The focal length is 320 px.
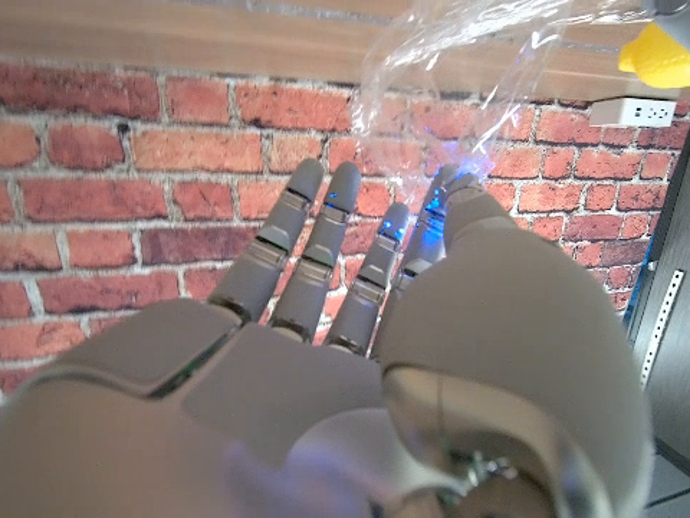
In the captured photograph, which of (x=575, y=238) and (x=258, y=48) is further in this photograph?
(x=575, y=238)

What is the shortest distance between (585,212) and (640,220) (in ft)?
0.645

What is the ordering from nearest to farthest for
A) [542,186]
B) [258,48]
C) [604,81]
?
[258,48] < [604,81] < [542,186]

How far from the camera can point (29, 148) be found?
1.585ft

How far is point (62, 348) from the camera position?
56.4cm

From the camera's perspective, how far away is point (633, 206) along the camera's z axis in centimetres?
76.6

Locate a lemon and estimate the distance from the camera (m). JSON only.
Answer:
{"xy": [660, 53], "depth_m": 0.237}

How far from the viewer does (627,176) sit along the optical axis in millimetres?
737

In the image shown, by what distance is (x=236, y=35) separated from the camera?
34.6 centimetres

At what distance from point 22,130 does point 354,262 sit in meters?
0.515

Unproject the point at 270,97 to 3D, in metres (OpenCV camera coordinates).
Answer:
(-0.116, -0.239, 0.531)

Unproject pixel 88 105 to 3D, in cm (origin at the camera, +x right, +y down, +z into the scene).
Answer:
(-36.0, -19.9, 48.6)

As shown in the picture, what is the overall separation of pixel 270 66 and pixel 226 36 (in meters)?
0.120

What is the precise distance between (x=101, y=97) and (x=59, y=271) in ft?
0.831

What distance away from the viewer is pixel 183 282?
576 mm

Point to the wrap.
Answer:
[477,52]

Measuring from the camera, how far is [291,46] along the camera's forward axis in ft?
1.236

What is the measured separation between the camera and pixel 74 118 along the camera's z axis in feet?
1.594

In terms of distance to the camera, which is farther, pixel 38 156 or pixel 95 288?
pixel 95 288
